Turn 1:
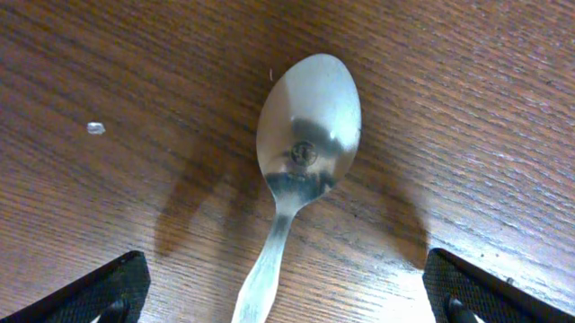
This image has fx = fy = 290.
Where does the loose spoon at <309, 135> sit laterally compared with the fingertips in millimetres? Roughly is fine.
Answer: 7 mm to the right
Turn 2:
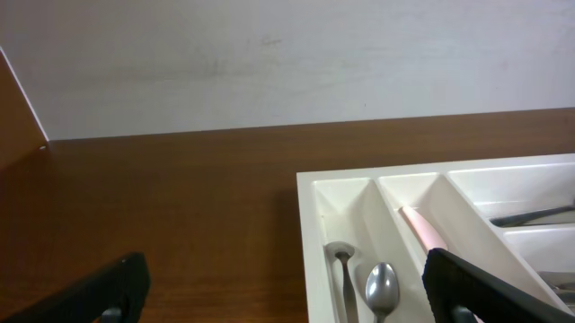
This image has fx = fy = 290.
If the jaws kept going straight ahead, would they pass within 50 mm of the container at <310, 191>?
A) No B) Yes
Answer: A
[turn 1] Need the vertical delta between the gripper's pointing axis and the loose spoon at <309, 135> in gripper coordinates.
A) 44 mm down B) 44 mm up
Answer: B
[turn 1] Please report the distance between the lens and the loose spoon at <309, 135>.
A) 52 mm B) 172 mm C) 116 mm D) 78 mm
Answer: D
